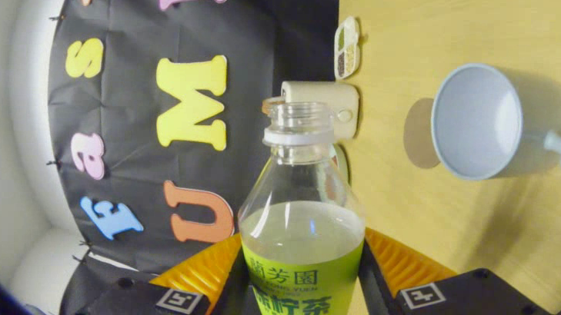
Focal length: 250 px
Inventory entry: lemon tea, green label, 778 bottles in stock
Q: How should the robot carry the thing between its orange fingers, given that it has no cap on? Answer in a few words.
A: keep it upright, squeeze gently
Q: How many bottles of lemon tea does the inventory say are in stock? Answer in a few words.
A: 778 bottles
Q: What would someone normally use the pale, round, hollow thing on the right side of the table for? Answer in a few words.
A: holding a drink
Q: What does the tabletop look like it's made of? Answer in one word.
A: wood
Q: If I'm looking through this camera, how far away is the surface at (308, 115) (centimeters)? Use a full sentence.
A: The depth at the surface at (308, 115) is 10.3 centimetres.
